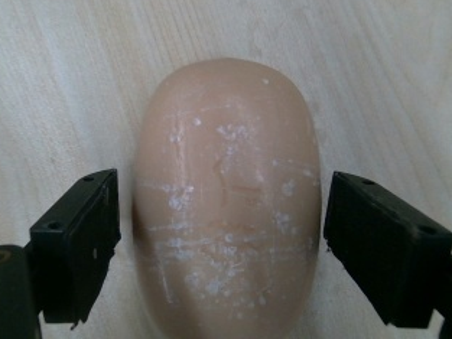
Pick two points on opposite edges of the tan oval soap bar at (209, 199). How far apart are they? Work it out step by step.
Actual size: about 4.7 cm
Opposite edges: (135, 199), (319, 199)
Size in the image = 319 - 135 = 184 px
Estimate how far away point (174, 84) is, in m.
0.080
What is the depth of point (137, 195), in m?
0.080
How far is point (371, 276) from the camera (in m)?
0.074
